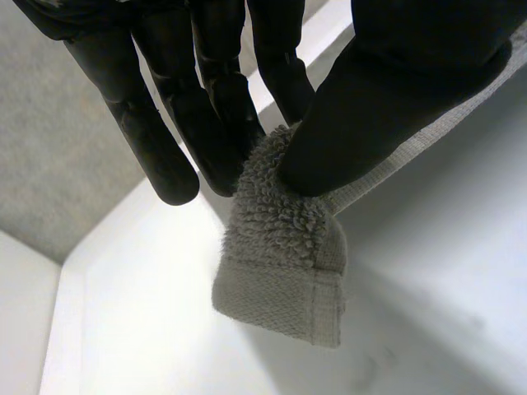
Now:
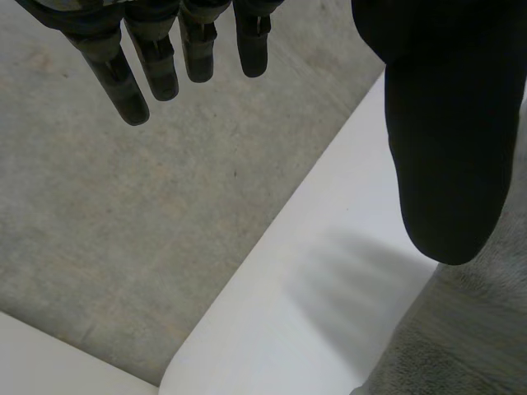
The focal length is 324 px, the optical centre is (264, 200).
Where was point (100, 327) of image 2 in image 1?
[9, 207]
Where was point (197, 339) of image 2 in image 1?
[103, 226]
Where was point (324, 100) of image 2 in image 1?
[241, 46]
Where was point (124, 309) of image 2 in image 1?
[35, 194]
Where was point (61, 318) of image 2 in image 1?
out of view
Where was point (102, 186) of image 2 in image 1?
[24, 75]
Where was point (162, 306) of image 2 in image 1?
[73, 197]
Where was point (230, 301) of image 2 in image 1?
[137, 197]
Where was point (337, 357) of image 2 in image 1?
[205, 205]
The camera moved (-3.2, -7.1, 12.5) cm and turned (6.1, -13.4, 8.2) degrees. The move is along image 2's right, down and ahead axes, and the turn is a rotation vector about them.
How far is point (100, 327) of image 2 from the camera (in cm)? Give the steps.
Match in image 1: (9, 207)
Lens distortion: small
With the camera's turn undone = (9, 207) rotated by (-6.1, 13.4, -8.2) degrees = (117, 265)
Shift in y = 265 - 327 = -62 px
Pixels from centre = 265 - 200 = 65 px
Depth = (focal length · move down - pixels from centre · move ahead) / shift = (324 · (-7.1) - 65 · 12.5) / (-62) = (-2300.4 - 812.5) / (-62) = -3112.9 / (-62) = 50.2 cm
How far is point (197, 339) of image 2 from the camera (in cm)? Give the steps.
Match in image 1: (103, 226)
Lens distortion: small
With the camera's turn undone = (103, 226) rotated by (-6.1, 13.4, -8.2) degrees = (194, 274)
Shift in y = 274 - 339 = -65 px
Pixels from centre = 274 - 200 = 74 px
Depth = (focal length · move down - pixels from centre · move ahead) / shift = (324 · (-7.1) - 74 · 12.5) / (-65) = (-2300.4 - 925) / (-65) = -3225.4 / (-65) = 49.6 cm
